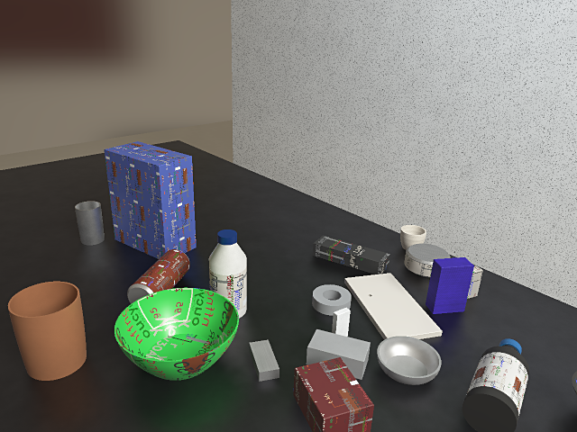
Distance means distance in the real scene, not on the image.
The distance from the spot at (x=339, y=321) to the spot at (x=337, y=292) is 12.6cm.
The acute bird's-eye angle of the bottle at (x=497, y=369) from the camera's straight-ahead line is 31°.
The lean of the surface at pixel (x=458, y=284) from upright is 0°.
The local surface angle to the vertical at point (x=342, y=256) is 1°.
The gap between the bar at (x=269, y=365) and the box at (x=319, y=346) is 4.4cm.
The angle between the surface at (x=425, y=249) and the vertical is 90°.
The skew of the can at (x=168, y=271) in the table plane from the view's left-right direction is 76°.
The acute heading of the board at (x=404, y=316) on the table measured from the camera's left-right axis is 75°.
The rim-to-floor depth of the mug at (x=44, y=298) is 10.3cm.
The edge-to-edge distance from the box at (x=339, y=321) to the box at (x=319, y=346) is 1.1cm.
